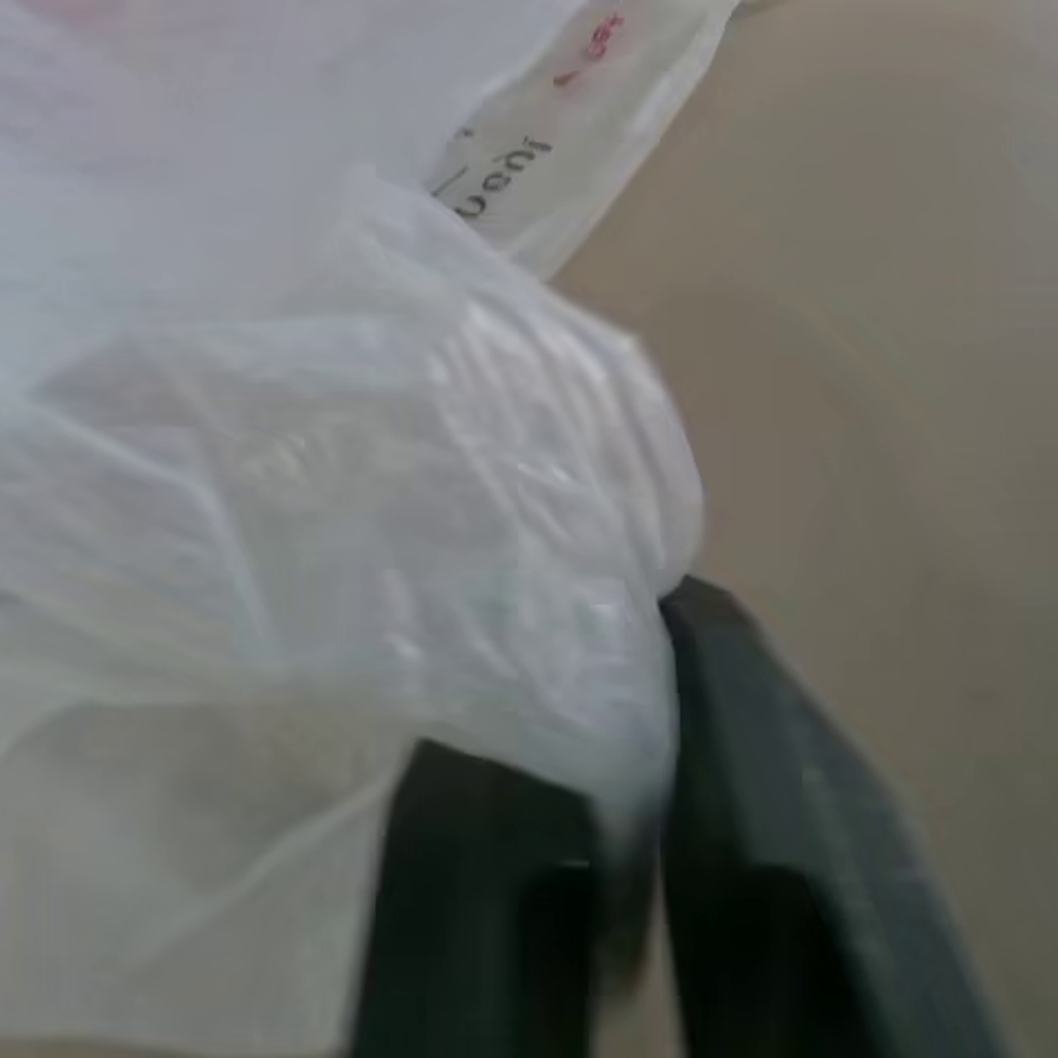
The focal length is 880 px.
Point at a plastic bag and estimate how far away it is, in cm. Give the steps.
Pixel: (534, 167)
Edges: (539, 62), (650, 150)
Size in the image = sqrt((650 - 539)^2 + (150 - 62)^2) = 142 px
Physical size ≈ 3.9 cm
Distance = focal length * physical size / size in the image = 880 * 3.9 / 142 = 24.2 cm
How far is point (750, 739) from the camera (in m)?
0.063
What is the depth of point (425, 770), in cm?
6.2
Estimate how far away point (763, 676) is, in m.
0.066
